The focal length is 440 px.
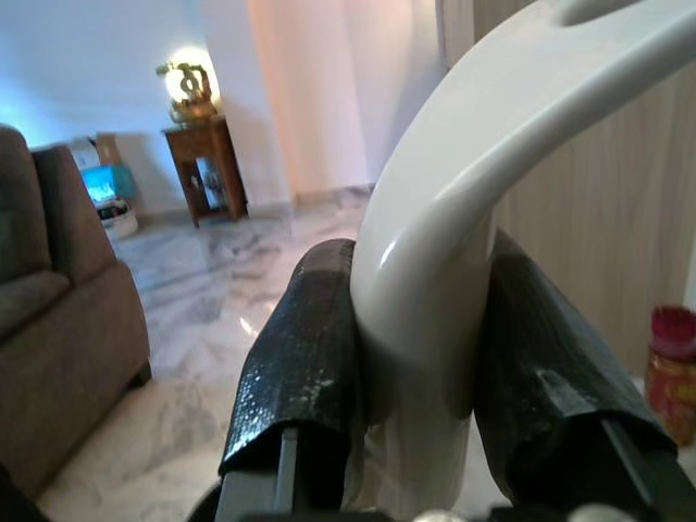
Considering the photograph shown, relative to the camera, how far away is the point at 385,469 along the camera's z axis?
0.081 meters

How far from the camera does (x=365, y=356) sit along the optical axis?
0.066 m

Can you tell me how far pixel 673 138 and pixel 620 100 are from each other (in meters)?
1.048

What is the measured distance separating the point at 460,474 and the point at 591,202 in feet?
3.391

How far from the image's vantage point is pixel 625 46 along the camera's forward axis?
65 mm

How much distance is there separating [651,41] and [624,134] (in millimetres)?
1011

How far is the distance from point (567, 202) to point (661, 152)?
0.197m

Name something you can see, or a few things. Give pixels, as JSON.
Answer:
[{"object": "curved cream dustpan handle", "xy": [457, 218]}]

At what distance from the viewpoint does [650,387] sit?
95.1 cm

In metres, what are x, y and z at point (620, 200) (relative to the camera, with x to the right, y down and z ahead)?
(0.592, -0.117, 0.958)

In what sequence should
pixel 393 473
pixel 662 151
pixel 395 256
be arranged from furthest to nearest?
pixel 662 151, pixel 393 473, pixel 395 256

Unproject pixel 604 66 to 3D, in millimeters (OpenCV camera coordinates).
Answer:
(38, -28, 66)

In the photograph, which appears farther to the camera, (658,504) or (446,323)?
(658,504)

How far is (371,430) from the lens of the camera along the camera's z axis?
0.075m

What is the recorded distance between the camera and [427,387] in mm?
68

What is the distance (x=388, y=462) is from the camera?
0.263ft

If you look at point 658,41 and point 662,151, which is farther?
point 662,151

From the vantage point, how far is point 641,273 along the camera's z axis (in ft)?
3.356
